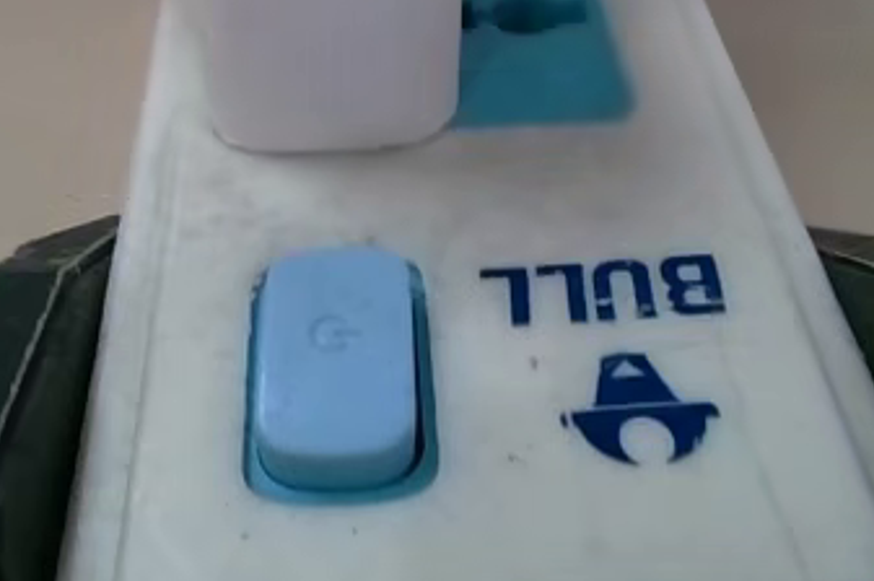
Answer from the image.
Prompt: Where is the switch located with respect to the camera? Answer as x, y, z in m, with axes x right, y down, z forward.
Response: (-0.002, 0.015, 0.071)

